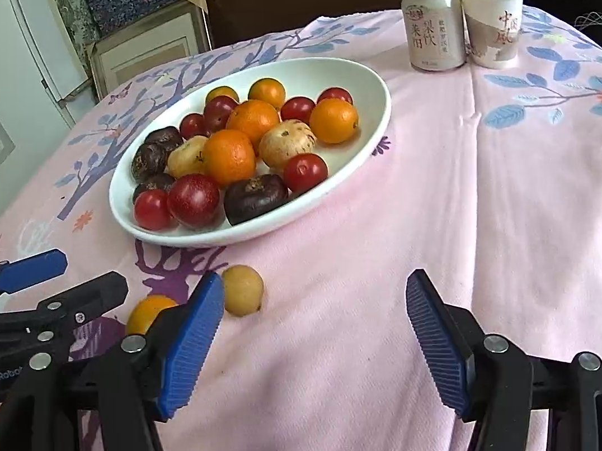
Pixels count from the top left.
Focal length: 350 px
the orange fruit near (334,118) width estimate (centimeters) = 4
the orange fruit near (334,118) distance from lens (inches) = 10
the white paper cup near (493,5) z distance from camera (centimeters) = 26
